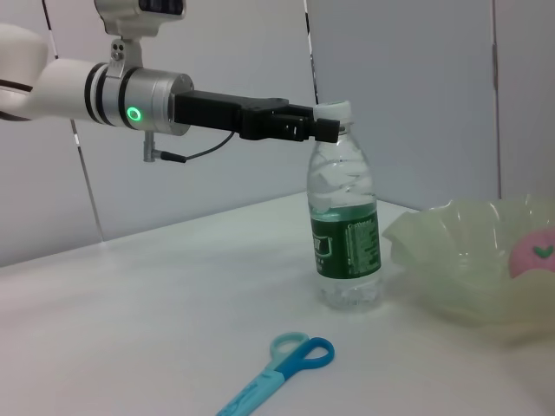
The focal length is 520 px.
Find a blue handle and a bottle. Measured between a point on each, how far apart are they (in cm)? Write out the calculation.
Blue handle: pixel (297, 361), depth ≈ 39.3 cm
Bottle: pixel (342, 198), depth ≈ 44.1 cm
Difference across the image ≈ 12.9 cm
Depth difference = 44.1 - 39.3 = 4.8 cm
Straight-line distance = sqrt(difference across the image^2 + depth difference^2) = sqrt(12.9^2 + 4.8^2) = 13.8 cm
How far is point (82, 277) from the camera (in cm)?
66.1
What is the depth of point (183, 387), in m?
0.393
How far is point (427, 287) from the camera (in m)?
0.436
